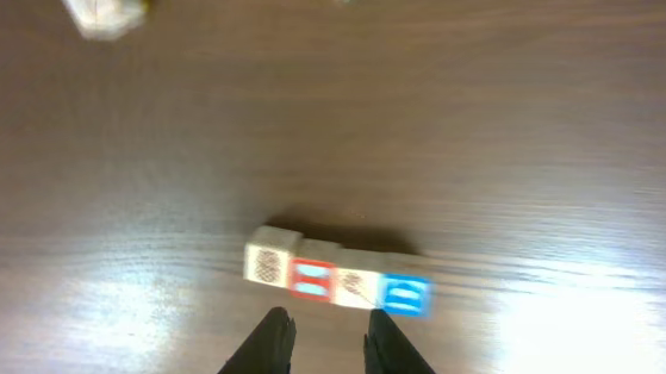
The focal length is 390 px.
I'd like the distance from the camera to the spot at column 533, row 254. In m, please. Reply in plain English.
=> 0.254 metres or so.
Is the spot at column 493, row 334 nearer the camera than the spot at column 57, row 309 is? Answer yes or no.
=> Yes.
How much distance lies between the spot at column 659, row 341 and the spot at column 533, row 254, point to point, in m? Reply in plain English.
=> Around 0.105 metres.
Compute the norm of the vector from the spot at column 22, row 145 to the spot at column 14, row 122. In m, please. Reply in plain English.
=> Around 0.018 metres.
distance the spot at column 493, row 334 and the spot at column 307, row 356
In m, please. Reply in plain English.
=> Around 0.142 metres.
